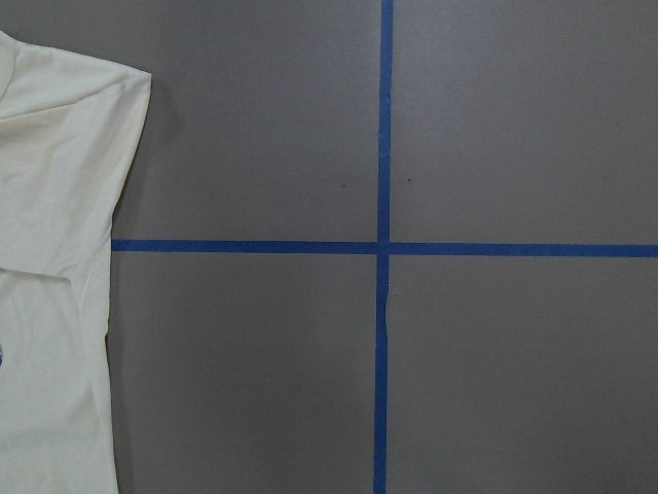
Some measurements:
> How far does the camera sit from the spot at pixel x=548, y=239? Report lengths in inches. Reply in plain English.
Its depth is about 15.2 in.
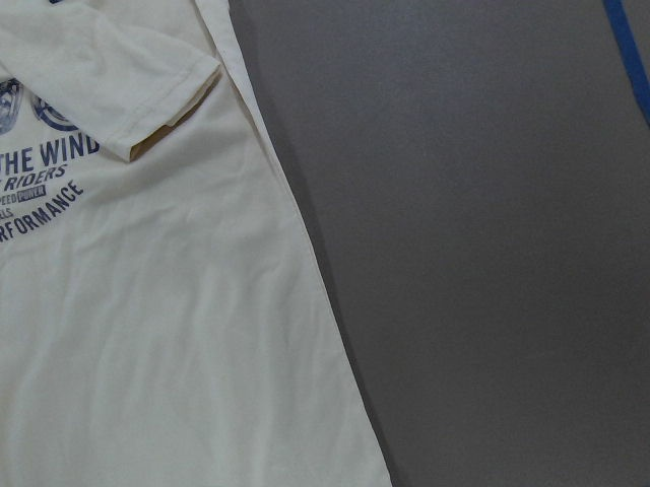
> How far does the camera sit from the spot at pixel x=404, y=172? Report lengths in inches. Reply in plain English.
Its depth is about 10.8 in.
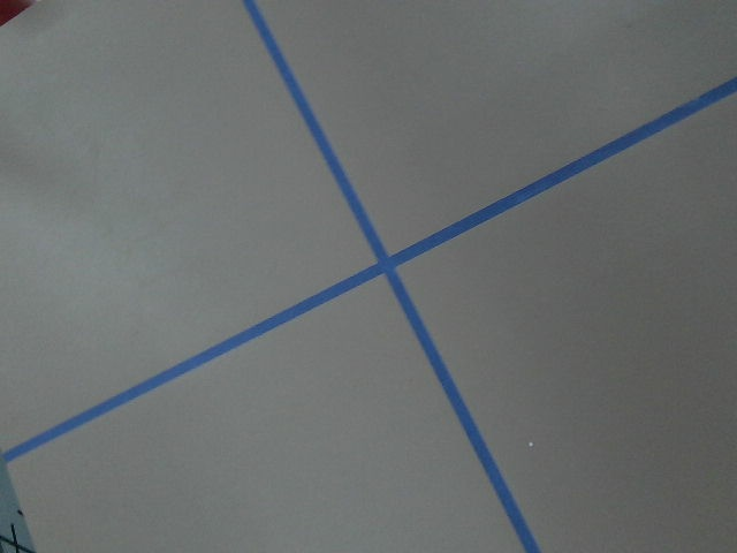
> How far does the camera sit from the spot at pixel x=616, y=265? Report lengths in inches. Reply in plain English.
Its depth is about 15.7 in.
